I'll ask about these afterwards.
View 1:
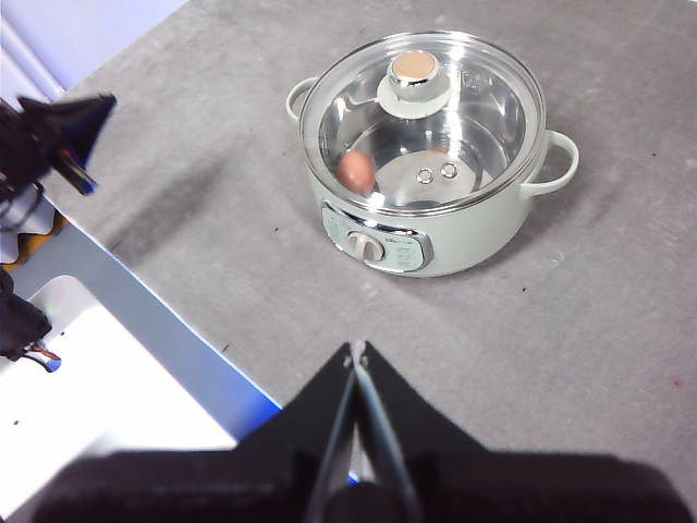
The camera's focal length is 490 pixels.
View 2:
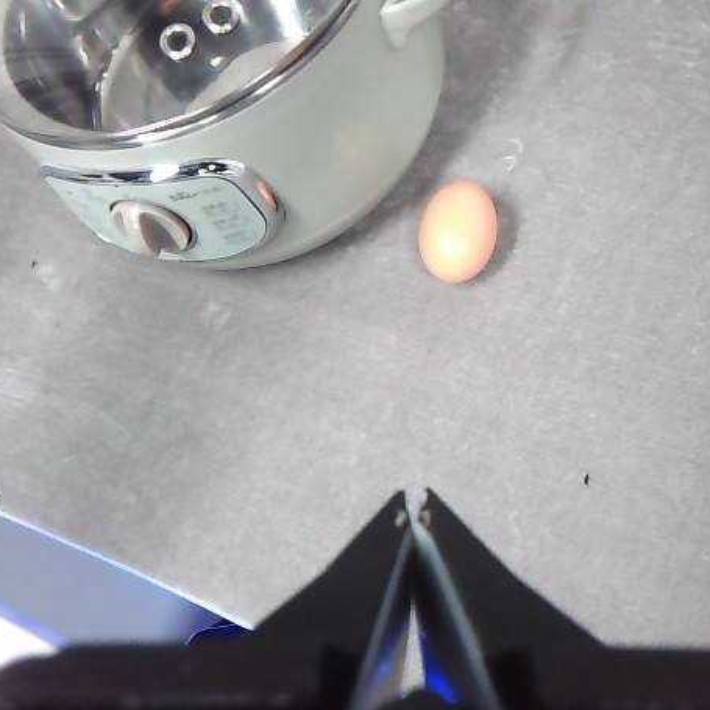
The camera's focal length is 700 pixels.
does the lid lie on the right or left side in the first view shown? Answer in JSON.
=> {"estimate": "right"}
